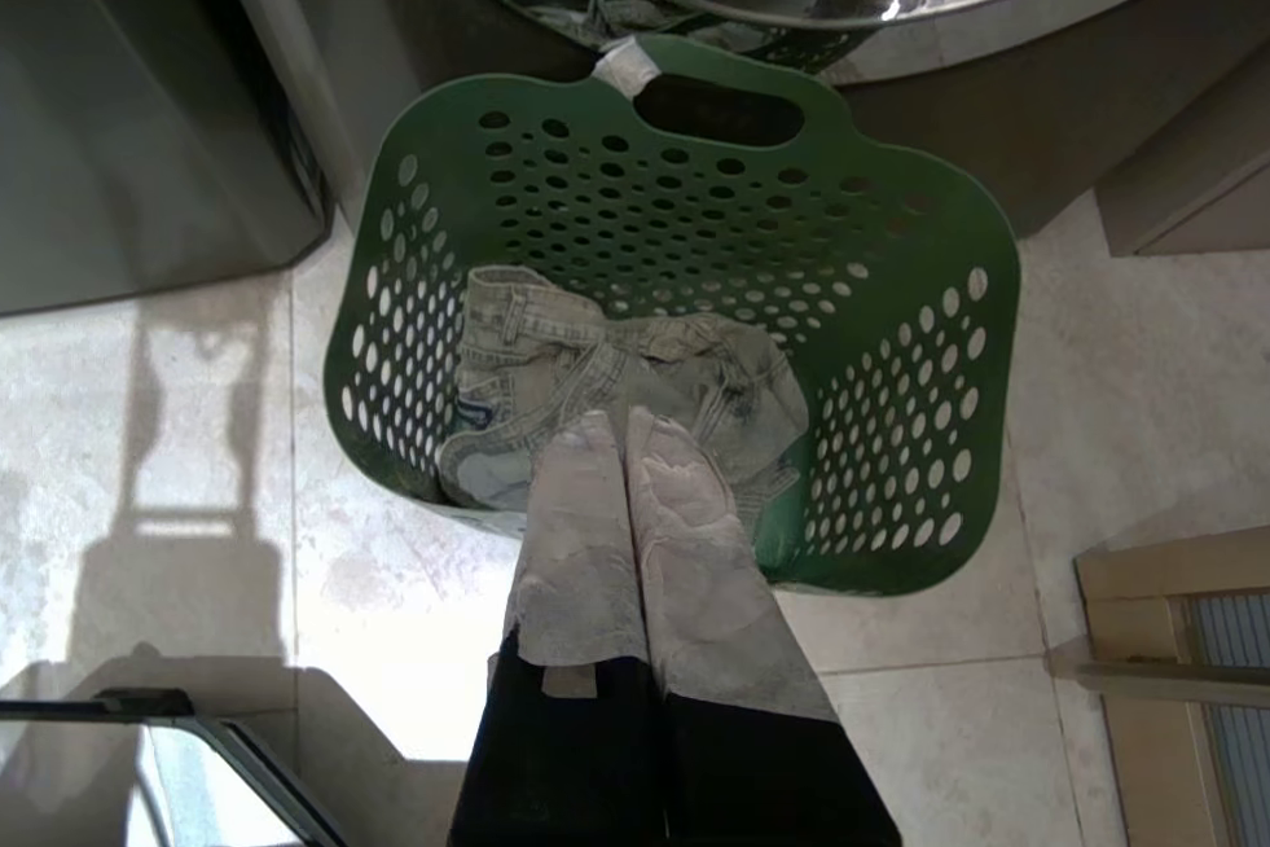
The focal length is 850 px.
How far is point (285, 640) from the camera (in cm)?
74.1
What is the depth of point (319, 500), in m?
0.767
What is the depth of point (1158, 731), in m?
0.673
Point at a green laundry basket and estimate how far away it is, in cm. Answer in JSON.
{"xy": [826, 237], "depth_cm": 59.4}
